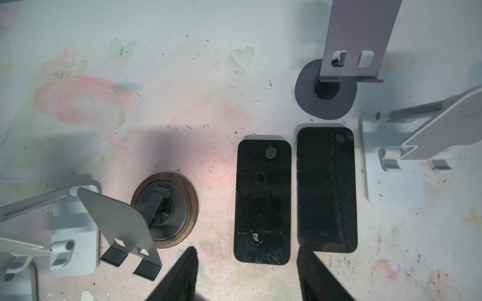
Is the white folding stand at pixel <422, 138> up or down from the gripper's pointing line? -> up
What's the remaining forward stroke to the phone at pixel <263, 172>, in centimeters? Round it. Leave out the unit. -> 13
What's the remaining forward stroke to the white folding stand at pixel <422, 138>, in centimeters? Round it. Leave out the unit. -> 8
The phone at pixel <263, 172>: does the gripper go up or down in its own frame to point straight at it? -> down
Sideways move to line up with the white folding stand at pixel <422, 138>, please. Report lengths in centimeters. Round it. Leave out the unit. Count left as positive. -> -16
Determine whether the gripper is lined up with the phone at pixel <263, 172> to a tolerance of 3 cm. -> no
